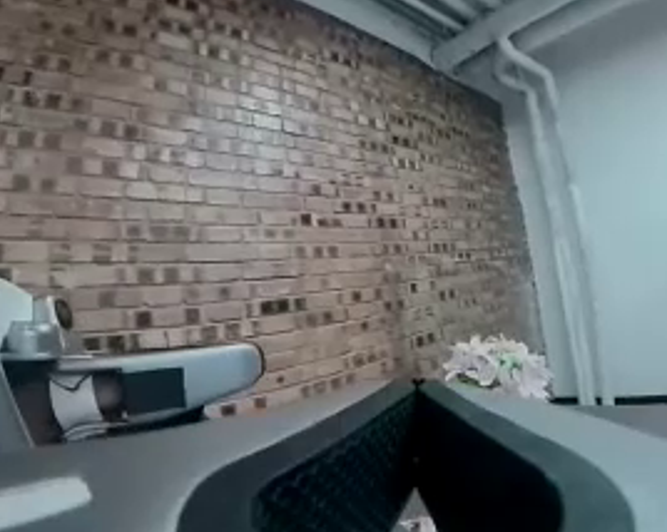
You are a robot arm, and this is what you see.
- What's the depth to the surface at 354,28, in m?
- 1.67m
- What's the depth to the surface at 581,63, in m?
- 1.89m
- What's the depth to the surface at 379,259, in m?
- 1.58m
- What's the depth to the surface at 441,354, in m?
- 1.73m
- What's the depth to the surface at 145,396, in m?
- 0.17m
